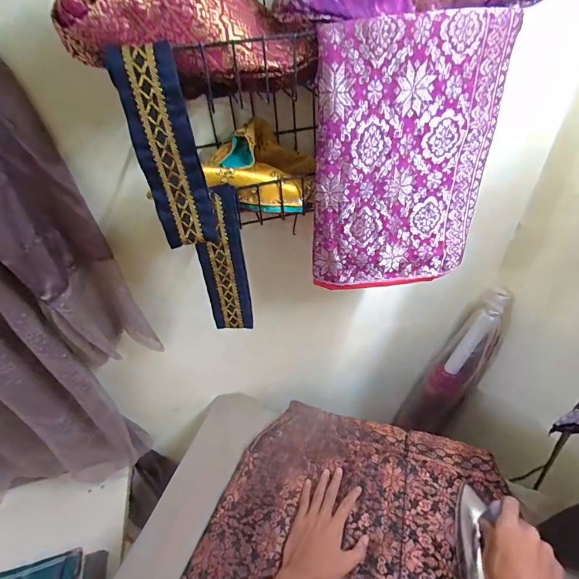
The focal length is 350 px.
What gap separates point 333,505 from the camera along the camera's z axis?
0.55 meters

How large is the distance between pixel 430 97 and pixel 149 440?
0.79 metres

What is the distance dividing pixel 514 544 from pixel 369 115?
0.52 m

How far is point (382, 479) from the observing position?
1.930 feet

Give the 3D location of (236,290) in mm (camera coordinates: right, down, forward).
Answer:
(-64, 1, 422)

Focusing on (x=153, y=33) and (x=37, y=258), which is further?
(x=37, y=258)

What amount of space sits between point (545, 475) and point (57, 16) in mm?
869

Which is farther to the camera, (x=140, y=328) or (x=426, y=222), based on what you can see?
(x=140, y=328)

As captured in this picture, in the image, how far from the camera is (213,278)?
16.03 inches

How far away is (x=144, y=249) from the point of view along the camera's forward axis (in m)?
0.48

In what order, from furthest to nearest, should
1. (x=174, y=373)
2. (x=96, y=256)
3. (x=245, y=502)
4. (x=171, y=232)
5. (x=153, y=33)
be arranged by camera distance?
(x=174, y=373)
(x=245, y=502)
(x=96, y=256)
(x=171, y=232)
(x=153, y=33)

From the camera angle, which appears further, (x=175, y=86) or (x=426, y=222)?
(x=426, y=222)

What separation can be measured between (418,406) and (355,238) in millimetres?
656

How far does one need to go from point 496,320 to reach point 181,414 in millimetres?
696

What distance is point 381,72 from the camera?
331 mm

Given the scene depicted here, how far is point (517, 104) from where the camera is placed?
0.60 meters

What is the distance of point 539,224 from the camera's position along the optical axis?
2.147ft

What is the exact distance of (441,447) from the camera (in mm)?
618

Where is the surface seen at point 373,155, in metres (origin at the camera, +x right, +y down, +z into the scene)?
(0.091, -0.145, 0.375)

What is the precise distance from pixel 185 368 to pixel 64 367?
0.23 meters

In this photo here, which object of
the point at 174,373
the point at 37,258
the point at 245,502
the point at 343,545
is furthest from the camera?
the point at 174,373

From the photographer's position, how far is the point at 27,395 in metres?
0.54

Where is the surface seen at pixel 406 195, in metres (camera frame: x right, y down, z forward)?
(0.140, -0.112, 0.415)
